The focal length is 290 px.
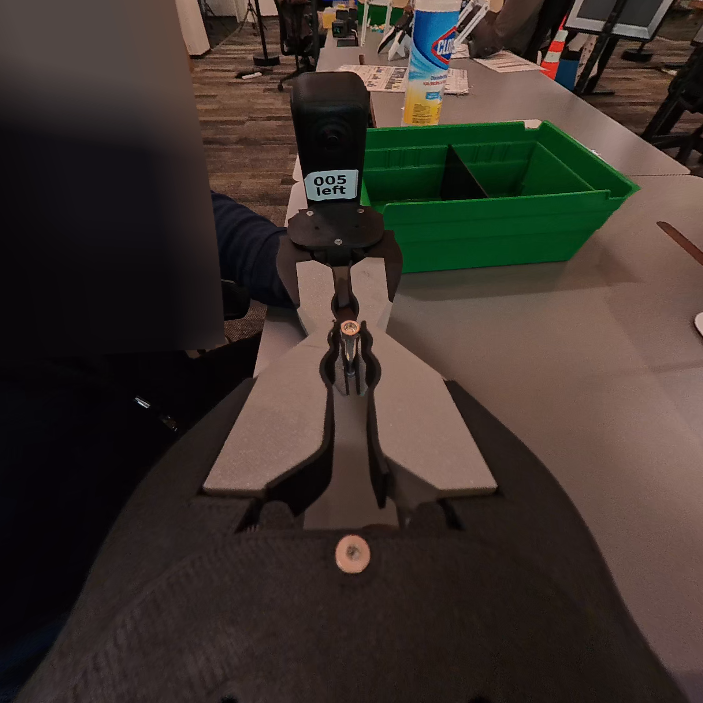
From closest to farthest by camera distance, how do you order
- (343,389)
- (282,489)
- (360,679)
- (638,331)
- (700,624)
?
(360,679) → (282,489) → (343,389) → (700,624) → (638,331)

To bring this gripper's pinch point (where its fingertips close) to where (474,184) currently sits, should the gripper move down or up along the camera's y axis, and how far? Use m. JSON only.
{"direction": "up", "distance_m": 0.204}

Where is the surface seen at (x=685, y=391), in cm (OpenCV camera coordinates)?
(32.9, 3.9, 29.0)

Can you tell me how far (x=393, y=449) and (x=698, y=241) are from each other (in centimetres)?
64.3

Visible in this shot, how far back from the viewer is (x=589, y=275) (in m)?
0.391

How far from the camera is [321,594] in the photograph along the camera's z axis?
0.148 ft

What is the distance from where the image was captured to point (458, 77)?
0.953m

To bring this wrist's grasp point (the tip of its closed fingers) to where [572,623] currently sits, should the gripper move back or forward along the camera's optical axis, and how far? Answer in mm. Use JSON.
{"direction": "back", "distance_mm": 110}

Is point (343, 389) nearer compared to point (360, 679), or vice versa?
point (360, 679)

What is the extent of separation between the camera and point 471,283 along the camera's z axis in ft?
1.263

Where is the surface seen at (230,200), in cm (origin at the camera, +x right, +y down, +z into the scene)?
(-15.3, -19.1, 37.2)

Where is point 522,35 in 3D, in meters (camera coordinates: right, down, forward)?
(0.854, -1.576, 1.472)

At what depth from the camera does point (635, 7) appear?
831 millimetres

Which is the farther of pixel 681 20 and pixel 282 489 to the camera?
pixel 681 20

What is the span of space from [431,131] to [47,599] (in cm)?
66.1

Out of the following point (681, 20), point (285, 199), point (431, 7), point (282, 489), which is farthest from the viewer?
point (681, 20)

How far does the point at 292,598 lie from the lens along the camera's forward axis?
4.5 centimetres

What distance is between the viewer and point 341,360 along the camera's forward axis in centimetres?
16.9

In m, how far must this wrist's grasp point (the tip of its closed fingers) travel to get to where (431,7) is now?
0.720

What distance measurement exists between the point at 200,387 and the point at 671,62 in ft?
22.324

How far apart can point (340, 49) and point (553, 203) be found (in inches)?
57.20

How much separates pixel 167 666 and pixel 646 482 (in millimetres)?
341

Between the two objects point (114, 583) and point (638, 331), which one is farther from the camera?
point (638, 331)

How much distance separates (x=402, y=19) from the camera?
1.078 m

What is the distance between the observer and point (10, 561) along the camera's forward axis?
0.205 metres

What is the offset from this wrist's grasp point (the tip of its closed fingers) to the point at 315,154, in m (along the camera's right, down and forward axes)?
(-0.024, -0.116, 0.042)

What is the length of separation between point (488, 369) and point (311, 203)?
0.766ft
